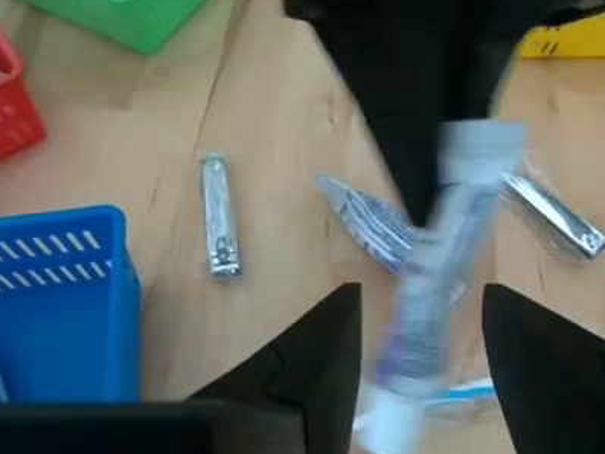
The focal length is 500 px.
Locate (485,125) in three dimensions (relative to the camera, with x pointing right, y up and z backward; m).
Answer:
(0.052, 0.029, -0.134)

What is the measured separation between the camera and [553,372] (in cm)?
6.7

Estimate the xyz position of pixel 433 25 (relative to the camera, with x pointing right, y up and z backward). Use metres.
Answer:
(0.035, 0.054, -0.127)

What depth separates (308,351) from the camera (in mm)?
75

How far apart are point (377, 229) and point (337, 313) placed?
0.572ft

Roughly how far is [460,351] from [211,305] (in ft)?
0.43

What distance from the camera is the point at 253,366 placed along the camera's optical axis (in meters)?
0.07

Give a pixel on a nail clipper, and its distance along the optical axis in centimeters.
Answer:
(218, 235), 27.2 centimeters

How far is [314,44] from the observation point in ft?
1.13

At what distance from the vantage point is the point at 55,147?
0.32 meters

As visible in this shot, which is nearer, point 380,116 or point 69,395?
point 380,116

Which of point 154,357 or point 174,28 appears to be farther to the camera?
point 174,28

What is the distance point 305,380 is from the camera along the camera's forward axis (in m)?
0.07

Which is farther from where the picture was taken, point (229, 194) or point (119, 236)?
point (229, 194)

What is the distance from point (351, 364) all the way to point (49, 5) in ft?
1.16

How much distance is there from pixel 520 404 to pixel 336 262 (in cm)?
19.5

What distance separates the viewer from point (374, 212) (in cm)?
26.1

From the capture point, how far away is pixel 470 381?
9.45 inches

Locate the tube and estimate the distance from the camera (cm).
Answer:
(432, 288), 13.3 cm
